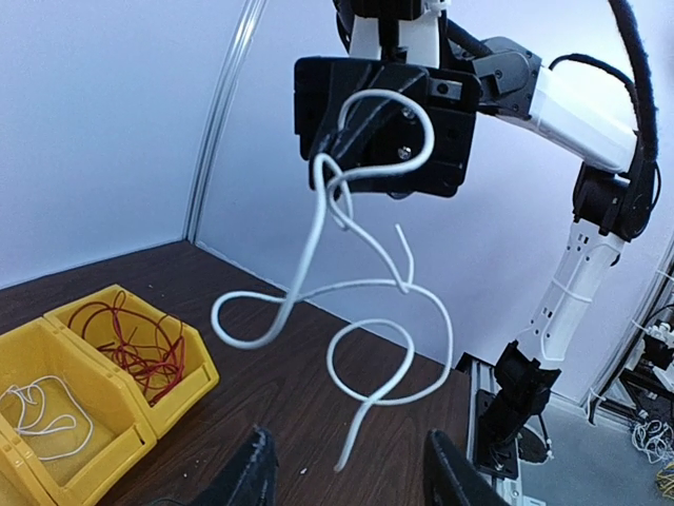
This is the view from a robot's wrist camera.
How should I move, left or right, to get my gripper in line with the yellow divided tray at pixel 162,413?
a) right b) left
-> b)
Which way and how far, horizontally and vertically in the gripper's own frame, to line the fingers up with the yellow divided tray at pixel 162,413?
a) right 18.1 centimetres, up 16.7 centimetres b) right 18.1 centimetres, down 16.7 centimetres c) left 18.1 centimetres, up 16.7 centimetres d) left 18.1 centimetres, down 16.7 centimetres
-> d)
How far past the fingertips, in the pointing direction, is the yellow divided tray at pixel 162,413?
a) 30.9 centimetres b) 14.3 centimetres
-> b)
